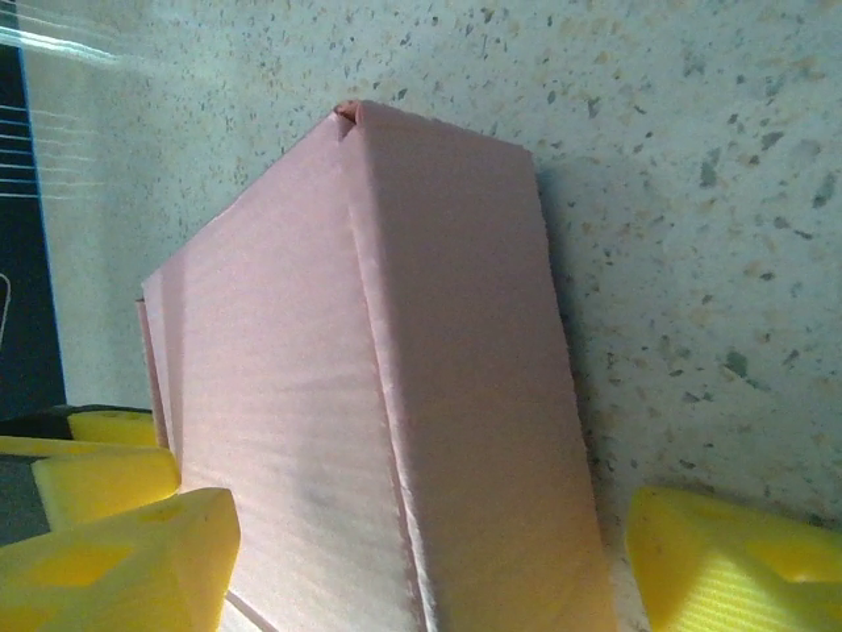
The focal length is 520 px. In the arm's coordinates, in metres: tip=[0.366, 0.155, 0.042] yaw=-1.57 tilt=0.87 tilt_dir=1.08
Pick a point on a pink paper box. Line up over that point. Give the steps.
Pink paper box: pixel (358, 349)
Where the gripper would land: (430, 512)
Gap right in the picture: about -0.001 m
Gap up in the picture: about 0.031 m
Picture right, in the arm's axes = (cos(yaw), sin(yaw)) = (cos(-1.57), sin(-1.57)) = (0.001, -1.000)
Picture up, in the arm's axes = (-sin(yaw), cos(yaw)) = (1.000, 0.001)
Move = gap right * picture right + gap up * picture up = -0.001 * (0.001, -1.000) + 0.031 * (1.000, 0.001) = (0.031, 0.001) m
New position = tip + move = (0.366, 0.155) + (0.031, 0.001) = (0.397, 0.156) m
Length of the move = sqrt(0.031^2 + 0.001^2) = 0.031 m
Lined up to begin with (within 0.02 m)? 0.031 >= 0.02, so no
